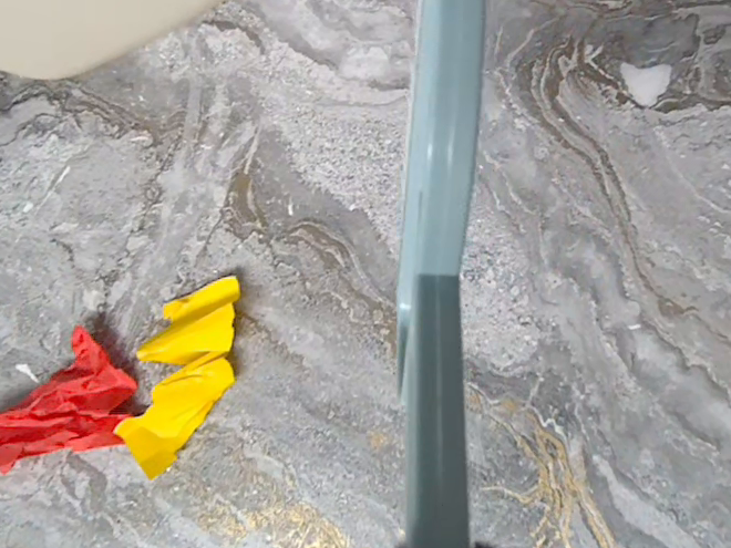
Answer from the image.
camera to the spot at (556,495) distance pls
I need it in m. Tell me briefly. I'd estimate 0.314 meters.
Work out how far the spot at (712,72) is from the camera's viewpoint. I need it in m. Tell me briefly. It's roughly 0.295 meters from the lens.
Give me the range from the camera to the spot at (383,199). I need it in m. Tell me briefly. The camera is 0.343 meters from the spot at (383,199).
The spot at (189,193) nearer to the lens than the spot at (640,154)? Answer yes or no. no
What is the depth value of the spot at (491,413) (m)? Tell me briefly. I'd say 0.324 meters.
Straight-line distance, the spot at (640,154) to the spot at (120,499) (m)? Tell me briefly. About 0.285 meters apart.
